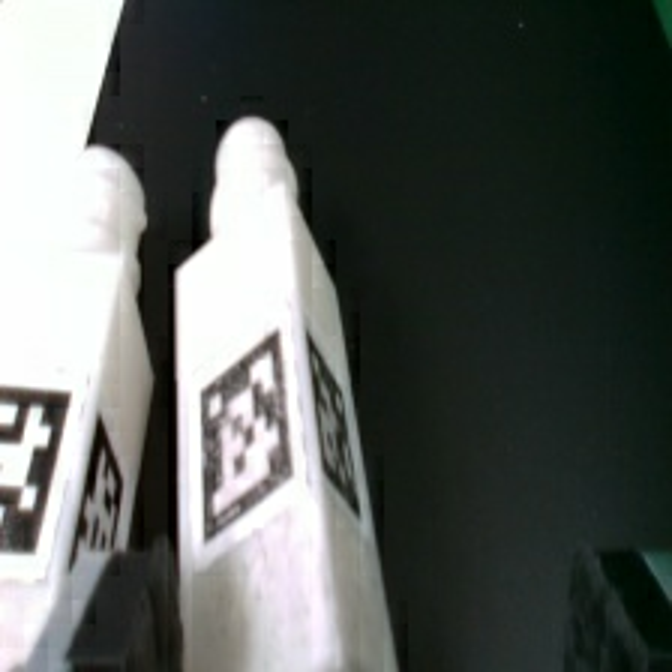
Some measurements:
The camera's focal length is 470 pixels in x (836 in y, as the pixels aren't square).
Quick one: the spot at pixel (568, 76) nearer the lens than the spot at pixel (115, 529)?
No.
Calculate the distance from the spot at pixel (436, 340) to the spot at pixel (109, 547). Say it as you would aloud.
Nine centimetres.
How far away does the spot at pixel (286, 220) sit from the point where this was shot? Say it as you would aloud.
Ten centimetres.
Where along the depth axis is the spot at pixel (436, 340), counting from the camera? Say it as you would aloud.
Fifteen centimetres.
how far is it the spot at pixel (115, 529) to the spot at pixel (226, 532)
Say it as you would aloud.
Three centimetres.
